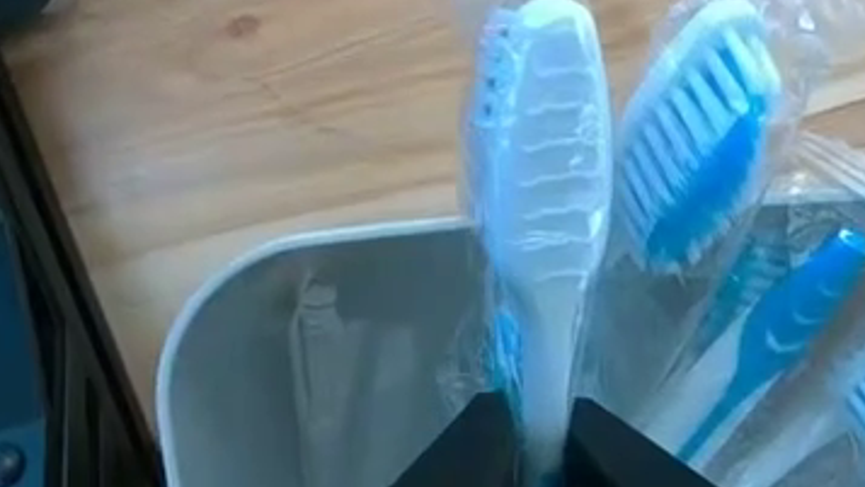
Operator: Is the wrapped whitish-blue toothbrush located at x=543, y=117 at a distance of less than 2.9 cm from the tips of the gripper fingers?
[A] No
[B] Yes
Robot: [A]
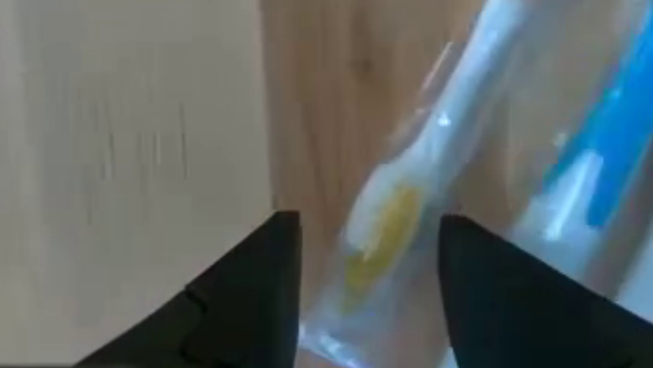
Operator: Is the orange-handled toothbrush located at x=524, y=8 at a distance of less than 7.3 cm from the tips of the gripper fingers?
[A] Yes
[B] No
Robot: [A]
